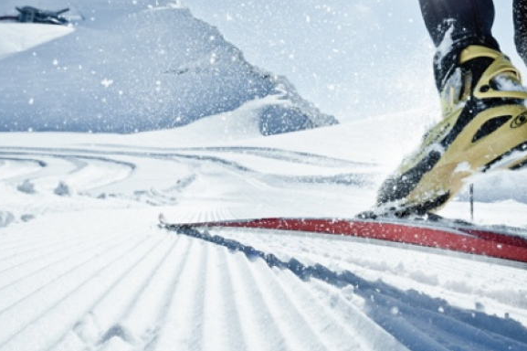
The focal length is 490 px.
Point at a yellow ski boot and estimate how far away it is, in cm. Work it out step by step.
Location: (471, 134)
Opposite edges: (363, 214), (521, 85)
Apparent size = sqrt((521 - 363)^2 + (214 - 85)^2) = 204 px
Actual size ≈ 25.0 cm
Depth = focal length * actual size / apparent size = 490 * 25.0 / 204 = 60.0 cm
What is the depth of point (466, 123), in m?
0.598
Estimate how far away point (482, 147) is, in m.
0.594
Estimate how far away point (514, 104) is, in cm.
57.9
